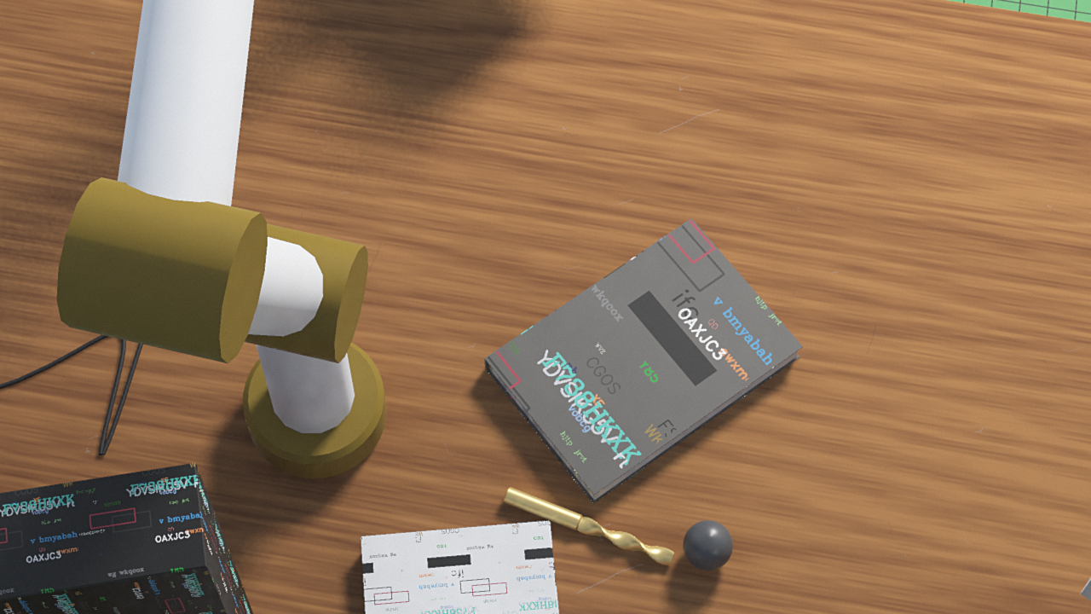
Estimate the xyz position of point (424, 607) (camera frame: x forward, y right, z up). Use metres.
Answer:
(1.397, -0.078, -0.192)

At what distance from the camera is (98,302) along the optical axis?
98.6cm

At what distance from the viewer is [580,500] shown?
1.45 m

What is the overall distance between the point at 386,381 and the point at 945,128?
44.3 centimetres

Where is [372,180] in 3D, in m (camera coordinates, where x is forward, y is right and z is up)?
(1.546, -0.122, 0.090)

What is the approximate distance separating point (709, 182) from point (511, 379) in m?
0.21

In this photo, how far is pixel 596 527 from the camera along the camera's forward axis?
1.43 metres

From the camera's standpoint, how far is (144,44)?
105.4 cm

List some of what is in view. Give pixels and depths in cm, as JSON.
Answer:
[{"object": "book", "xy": [642, 359], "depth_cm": 147.0}]

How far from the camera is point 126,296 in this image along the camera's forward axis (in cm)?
98.2

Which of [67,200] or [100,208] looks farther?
[67,200]

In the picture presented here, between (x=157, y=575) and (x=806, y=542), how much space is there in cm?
49.3

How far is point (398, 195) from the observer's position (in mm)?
1541

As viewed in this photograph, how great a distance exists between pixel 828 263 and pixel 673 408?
0.16 m

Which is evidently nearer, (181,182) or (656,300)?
(181,182)

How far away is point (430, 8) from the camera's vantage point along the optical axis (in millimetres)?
1607

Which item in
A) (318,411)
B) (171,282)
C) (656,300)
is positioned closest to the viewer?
(171,282)

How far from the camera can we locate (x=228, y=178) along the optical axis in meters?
1.03
